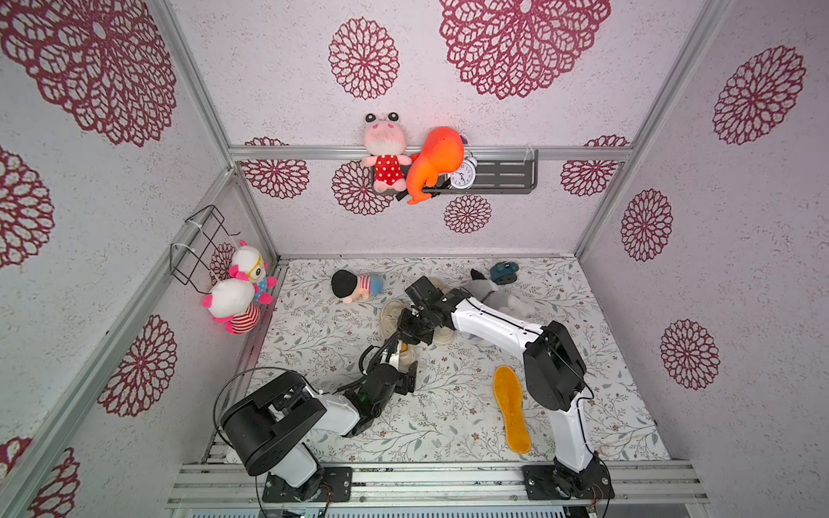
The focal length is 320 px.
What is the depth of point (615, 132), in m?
0.922
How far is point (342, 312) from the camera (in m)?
1.076
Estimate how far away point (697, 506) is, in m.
0.731
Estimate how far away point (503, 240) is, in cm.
123.8
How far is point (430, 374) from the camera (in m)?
0.935
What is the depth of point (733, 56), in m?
0.676
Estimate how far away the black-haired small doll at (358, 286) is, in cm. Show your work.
True size ≈ 17.3 cm
Edge pixels: (331, 286), (384, 286)
Size in pixels = 384 - 331 = 53 px
Depth = focal length · true size / size in pixels = 320 · 17.3 / 53 = 104.5 cm
